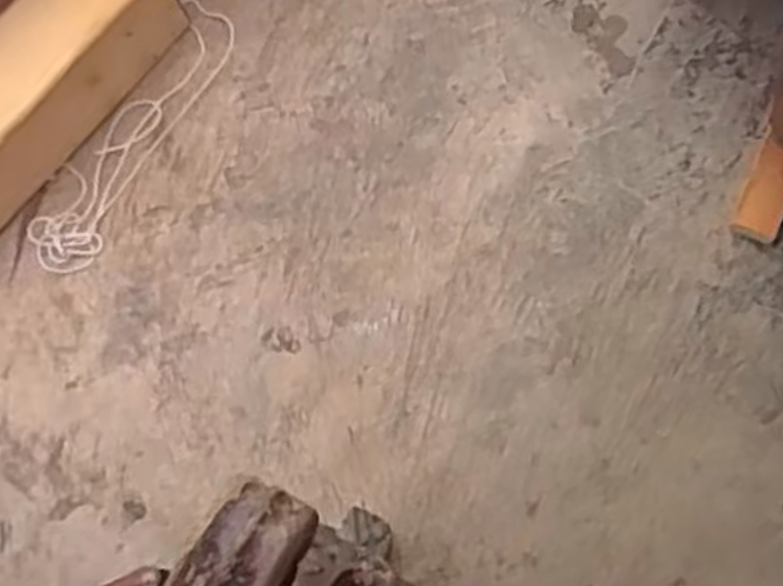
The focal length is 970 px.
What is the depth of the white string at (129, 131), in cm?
124.4
